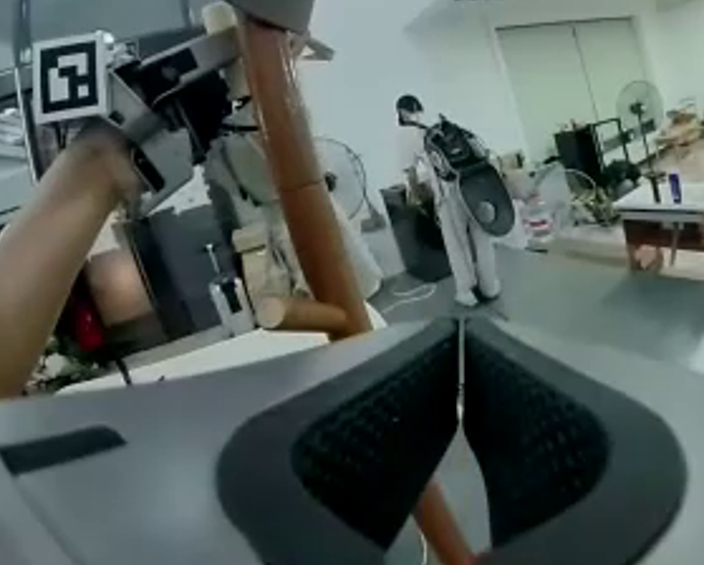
[INFO] point 697,129 observed depth (m): 4.50
[INFO] straight-line distance point 185,137 to point 674,346 (m): 2.00
[INFO] point 674,346 depth (from camera) (m): 1.43
[INFO] depth to point 611,291 (m): 2.08
[INFO] nearer to lens (point 594,89 / point 185,137): point 185,137
[INFO] Euclidean point 510,129–point 344,102 (m): 2.01
